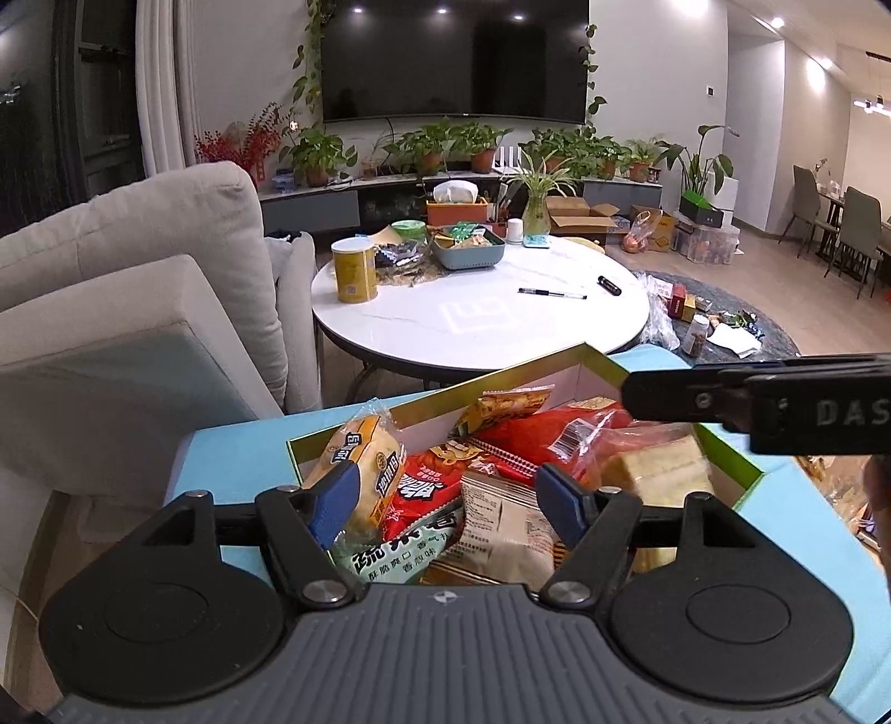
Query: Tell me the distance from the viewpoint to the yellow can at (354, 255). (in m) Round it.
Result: 0.76
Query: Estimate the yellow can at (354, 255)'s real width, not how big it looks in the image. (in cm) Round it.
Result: 8
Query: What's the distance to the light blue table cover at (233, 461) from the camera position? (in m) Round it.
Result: 0.34
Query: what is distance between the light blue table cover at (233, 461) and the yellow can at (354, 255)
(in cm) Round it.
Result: 52
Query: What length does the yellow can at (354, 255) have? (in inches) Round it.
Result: 5
